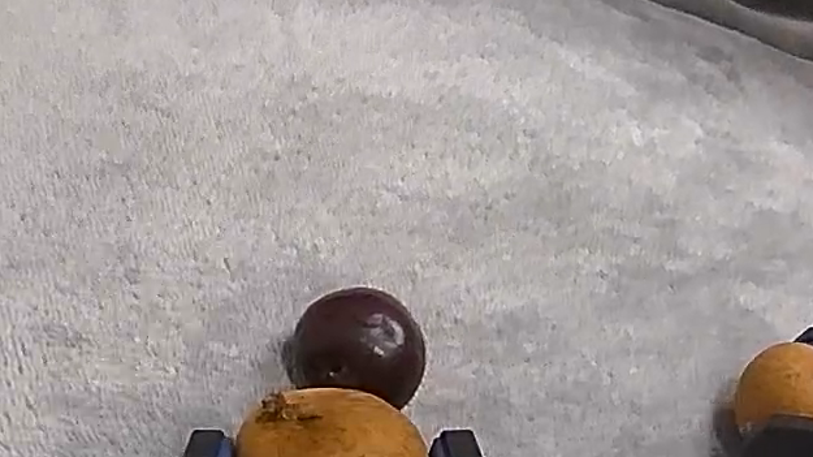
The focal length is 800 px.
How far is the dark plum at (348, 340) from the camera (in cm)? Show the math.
True size: about 2.3 cm
Opposite edges: (294, 329), (427, 357)
Apparent size = sqrt((427 - 294)^2 + (357 - 329)^2) = 136 px
Distance from the camera = focal length * true size / apparent size = 800 * 2.3 / 136 = 13.5 cm
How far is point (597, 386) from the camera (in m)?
0.16
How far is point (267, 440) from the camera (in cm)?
11.4
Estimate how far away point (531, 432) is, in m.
0.14
